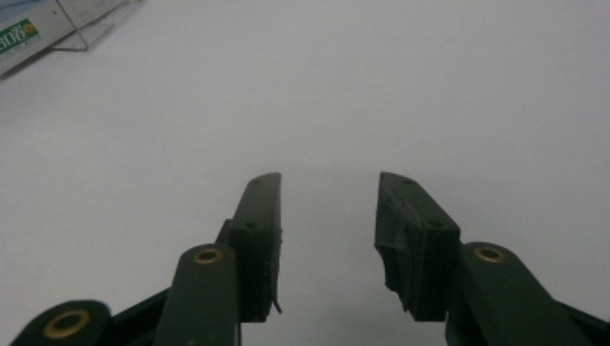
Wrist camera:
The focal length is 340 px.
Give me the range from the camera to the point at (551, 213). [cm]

14.6 centimeters

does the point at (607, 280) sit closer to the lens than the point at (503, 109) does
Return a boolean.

true

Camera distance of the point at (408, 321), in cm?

12.5 centimeters

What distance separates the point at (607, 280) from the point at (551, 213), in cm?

3.1 centimeters

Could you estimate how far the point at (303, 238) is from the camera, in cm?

15.4 centimeters

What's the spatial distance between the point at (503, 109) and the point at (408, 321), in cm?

13.2 centimeters

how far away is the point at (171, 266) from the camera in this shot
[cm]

15.3 centimeters

